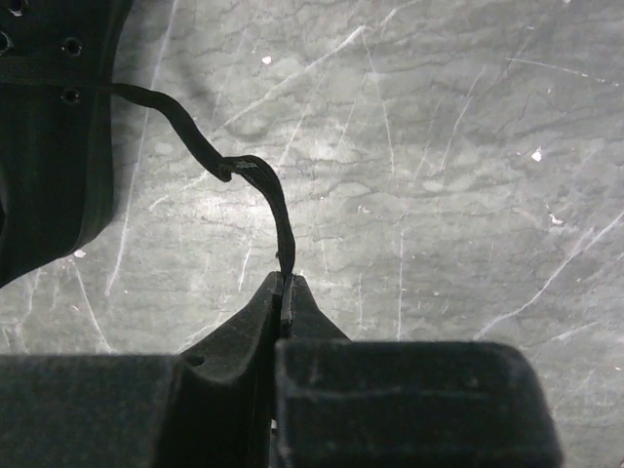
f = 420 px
Taking depth into account, what's the distance between the point at (484, 259) and the point at (168, 215), in inches? A rough figure will do. Answer in a sentence. The vector from the point at (484, 259) to the point at (168, 215) has a length of 7 inches.
Looking at this photo, would you say the point at (224, 267) is nearer to the camera than the point at (487, 23)? Return a boolean. False
From this vantage point, how far off is the point at (409, 253), in inches? A rough figure will do. Answer in a sentence. The camera is separated from the point at (409, 253) by 9 inches.
I need to know if the point at (455, 109) is closer than 10 inches to the camera. Return a boolean. True
Find the depth of the point at (484, 259). Give it in inches. A rough figure will do. Answer in a sentence. The point at (484, 259) appears at a camera distance of 9 inches.
Which is at a greater distance from the camera, the point at (168, 215) or the point at (561, 186)? Answer in a sentence. Between the point at (168, 215) and the point at (561, 186), the object deeper in the scene is the point at (168, 215).
How far would I have to move to get from the point at (487, 23) to the point at (561, 186) in a straight line, in inches? A rough figure will do. Answer in a sentence. The Euclidean distance from the point at (487, 23) to the point at (561, 186) measures 3 inches.
